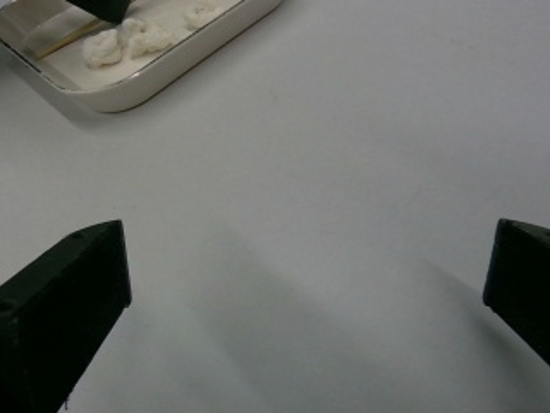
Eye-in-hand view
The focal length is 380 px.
If the left and right halves of the photo were swapped, would the white puff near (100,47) end up in the right half? Answer in JSON.
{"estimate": "yes"}
If arms enter from the left and right edges of the photo and the nearer arm always does the grasp, should the right arm take the white puff? Answer in JSON.
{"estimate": "no"}
